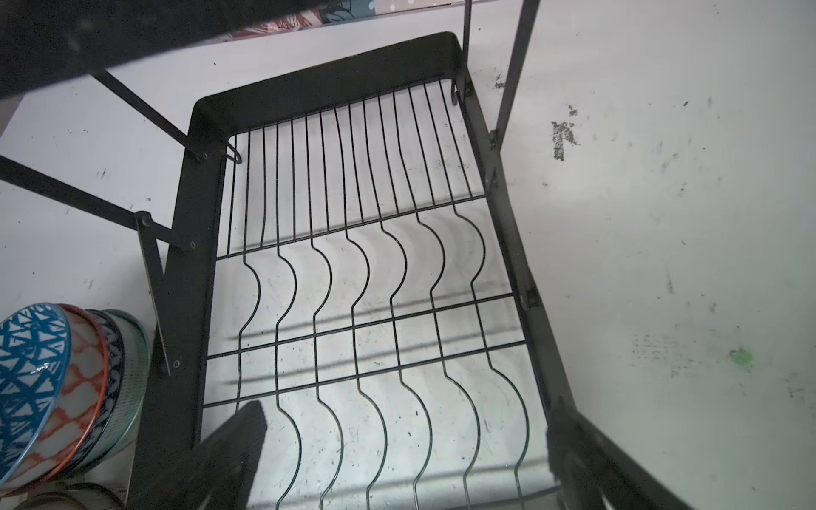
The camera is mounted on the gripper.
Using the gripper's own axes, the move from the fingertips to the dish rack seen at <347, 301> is 5.2 cm to the left, 6.9 cm down and 15.3 cm forward.
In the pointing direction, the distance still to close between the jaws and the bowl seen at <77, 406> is 6.4 cm.
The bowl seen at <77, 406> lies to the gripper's left.
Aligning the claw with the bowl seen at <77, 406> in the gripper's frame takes 21.1 cm to the left and 8.0 cm down.
